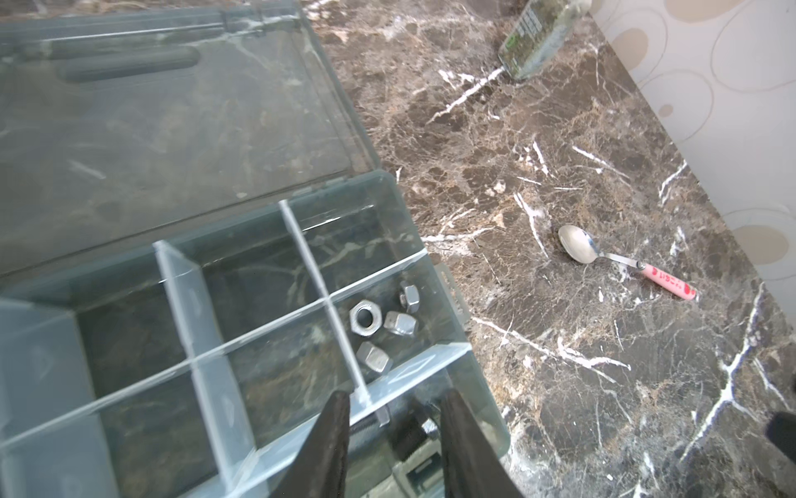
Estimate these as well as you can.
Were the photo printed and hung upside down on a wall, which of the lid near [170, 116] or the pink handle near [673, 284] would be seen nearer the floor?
the lid

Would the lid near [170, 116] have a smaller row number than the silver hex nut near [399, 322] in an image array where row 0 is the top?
yes

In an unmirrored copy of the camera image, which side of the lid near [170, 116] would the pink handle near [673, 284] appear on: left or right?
right

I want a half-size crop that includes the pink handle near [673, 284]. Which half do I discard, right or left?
left

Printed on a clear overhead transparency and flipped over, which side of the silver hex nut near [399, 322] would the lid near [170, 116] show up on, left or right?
right

